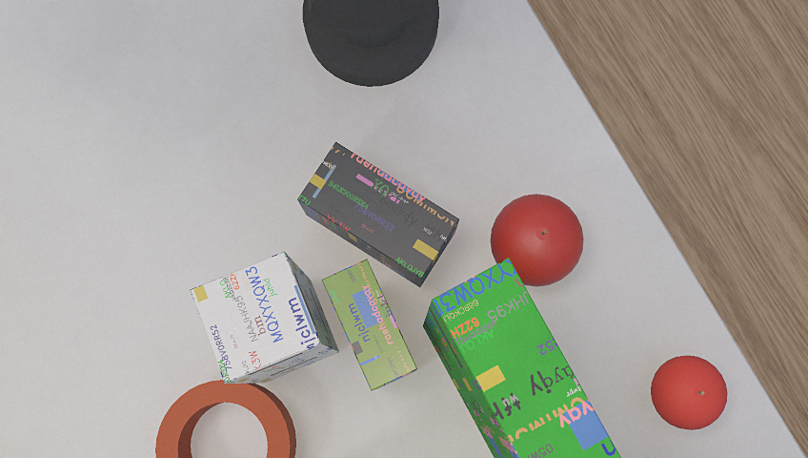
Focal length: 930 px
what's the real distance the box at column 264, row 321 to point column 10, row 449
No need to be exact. Roughly 34 cm
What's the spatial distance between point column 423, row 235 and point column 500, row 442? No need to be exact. Roughly 21 cm
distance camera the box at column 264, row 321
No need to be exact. Roughly 66 cm
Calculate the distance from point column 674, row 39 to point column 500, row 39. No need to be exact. Roughly 86 cm
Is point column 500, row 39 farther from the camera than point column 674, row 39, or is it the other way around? Point column 674, row 39
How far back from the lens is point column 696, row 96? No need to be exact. Roughly 163 cm
